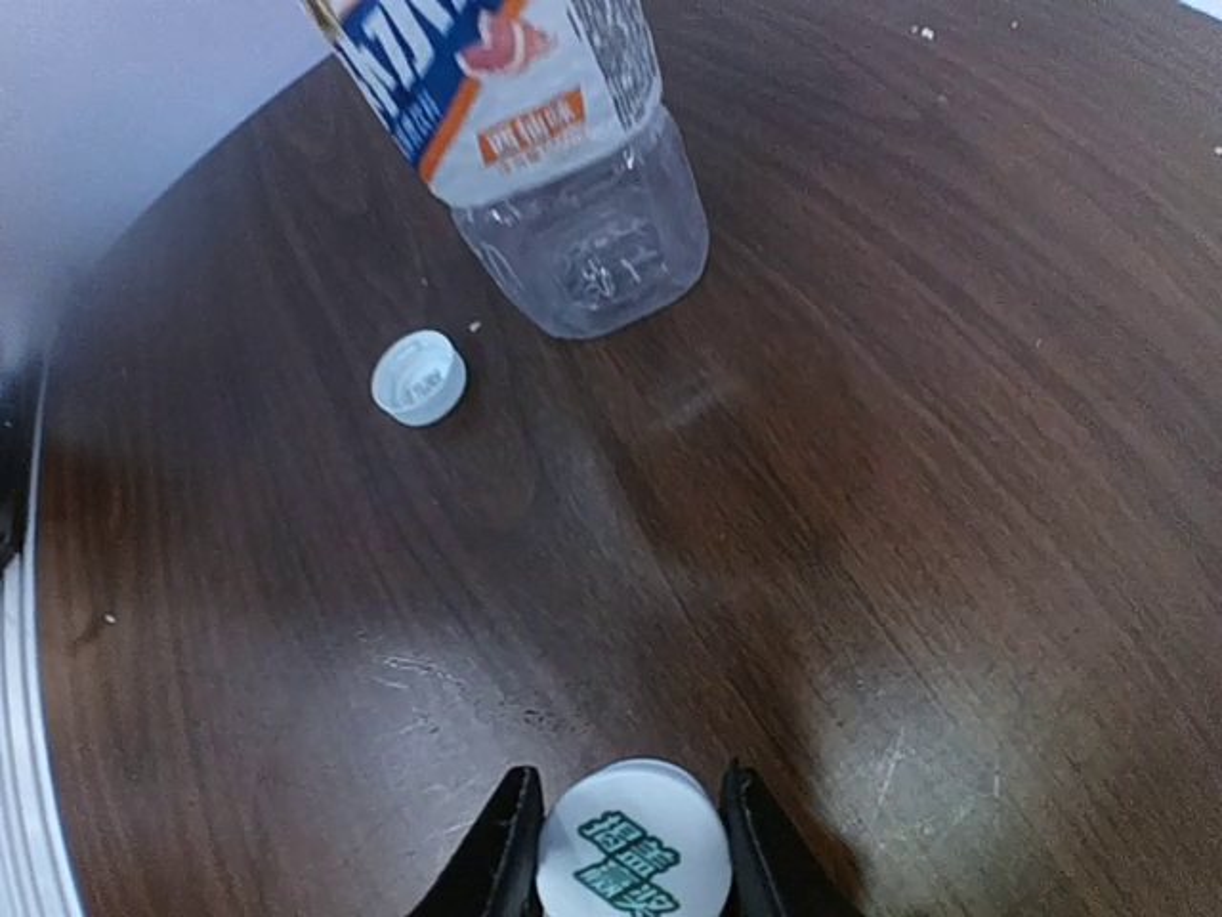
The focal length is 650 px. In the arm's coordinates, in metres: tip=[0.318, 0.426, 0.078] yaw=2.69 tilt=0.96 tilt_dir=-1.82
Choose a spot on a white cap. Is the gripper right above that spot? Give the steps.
White cap: pixel (417, 386)
Going straight down, the gripper lands at: (631, 801)
Gap right in the image ~ -0.082 m
Gap up in the image ~ 0.123 m
Image right, in the arm's axes = (cos(yaw), sin(yaw)) = (cos(2.69), sin(2.69)) = (-0.900, 0.436)
Image up, in the arm's axes = (-sin(yaw), cos(yaw)) = (-0.436, -0.900)
Move = gap right * image right + gap up * image up = -0.082 * (-0.900, 0.436) + 0.123 * (-0.436, -0.900) = (0.020, -0.146) m
Target = tip + move = (0.318, 0.426) + (0.020, -0.146) = (0.338, 0.280) m
Distance to move = sqrt(0.020**2 + (-0.146)**2) = 0.147 m
Lined up (within 0.02 m)? 0.147 >= 0.02, so no
